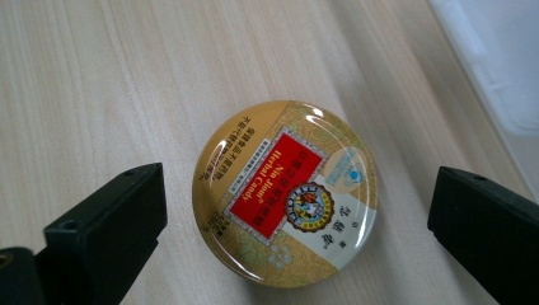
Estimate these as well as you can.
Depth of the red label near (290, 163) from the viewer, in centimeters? 10.6cm
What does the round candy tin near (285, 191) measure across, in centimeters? 6.9cm
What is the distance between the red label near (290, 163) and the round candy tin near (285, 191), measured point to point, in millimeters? 11mm
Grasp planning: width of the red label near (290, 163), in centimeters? 1.5cm
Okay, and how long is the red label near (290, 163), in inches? 1.4in
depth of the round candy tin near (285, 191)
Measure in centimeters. 10.4cm
